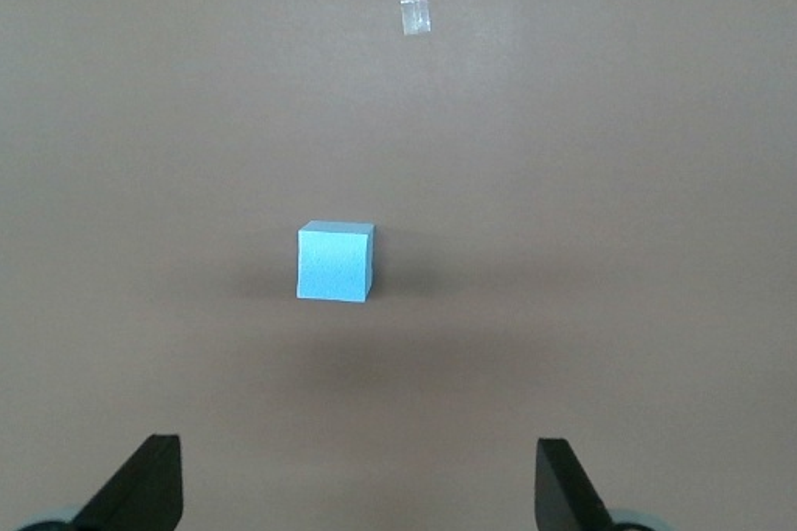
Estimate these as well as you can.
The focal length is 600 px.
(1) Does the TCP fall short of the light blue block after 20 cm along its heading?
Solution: yes
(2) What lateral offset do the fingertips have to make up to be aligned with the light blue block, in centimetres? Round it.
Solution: left 5
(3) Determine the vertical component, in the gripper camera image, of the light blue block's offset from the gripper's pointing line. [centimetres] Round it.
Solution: up 1
